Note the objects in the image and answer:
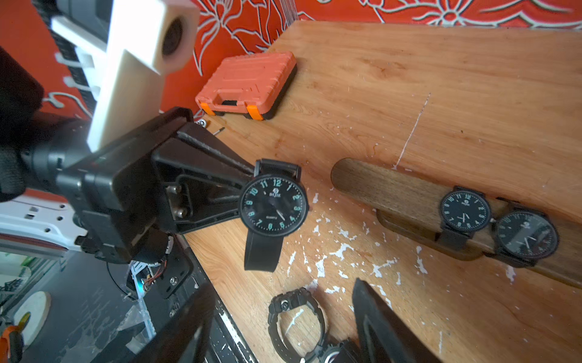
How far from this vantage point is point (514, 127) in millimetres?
310

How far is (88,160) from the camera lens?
0.340 feet

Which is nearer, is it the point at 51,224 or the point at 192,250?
the point at 51,224

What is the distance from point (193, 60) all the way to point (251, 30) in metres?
0.225

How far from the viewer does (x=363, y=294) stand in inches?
3.55

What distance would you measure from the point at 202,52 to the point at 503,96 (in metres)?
0.706

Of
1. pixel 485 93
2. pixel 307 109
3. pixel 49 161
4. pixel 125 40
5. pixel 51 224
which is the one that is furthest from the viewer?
pixel 307 109

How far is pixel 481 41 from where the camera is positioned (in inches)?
15.98

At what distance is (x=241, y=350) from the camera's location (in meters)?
0.301

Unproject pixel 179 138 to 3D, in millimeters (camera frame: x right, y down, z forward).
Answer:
(-71, -24, 138)

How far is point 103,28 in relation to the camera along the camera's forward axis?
99 millimetres

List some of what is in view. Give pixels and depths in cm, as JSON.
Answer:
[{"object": "black watch", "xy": [274, 205], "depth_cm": 10.7}, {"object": "loose watch", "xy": [296, 318], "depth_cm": 29.3}]

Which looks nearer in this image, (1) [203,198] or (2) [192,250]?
(1) [203,198]

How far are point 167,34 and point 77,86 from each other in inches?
3.90

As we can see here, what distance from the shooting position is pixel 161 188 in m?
0.127

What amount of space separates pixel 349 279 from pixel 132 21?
0.328 metres

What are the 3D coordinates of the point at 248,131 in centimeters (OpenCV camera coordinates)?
(-9.5, -11.0, 53.1)

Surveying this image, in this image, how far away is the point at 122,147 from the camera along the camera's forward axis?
11.5cm
